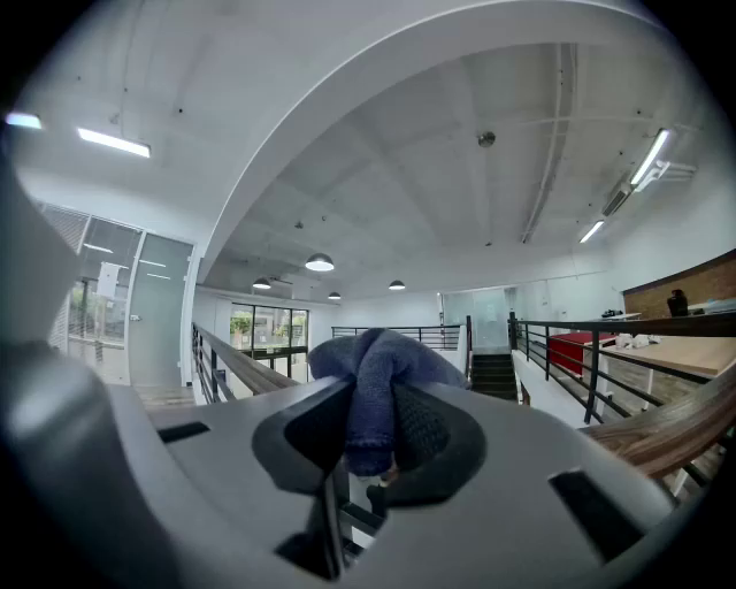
Input: Compute the depth of the point at (497, 323) in camera coordinates. Measure in meters.
Output: 6.18
Input: distance from camera to the point at (496, 356) in meters?
Output: 4.67
Input: How far back from the lens is the point at (507, 236) in meters?
Output: 4.65
